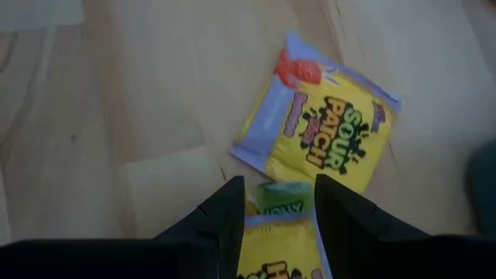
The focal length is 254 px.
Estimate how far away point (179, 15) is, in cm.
14.1
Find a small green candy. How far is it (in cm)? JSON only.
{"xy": [280, 199], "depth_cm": 12.6}
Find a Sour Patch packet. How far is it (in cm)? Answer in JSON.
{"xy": [318, 143], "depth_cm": 13.4}
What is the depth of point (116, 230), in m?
0.116
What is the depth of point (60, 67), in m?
0.125
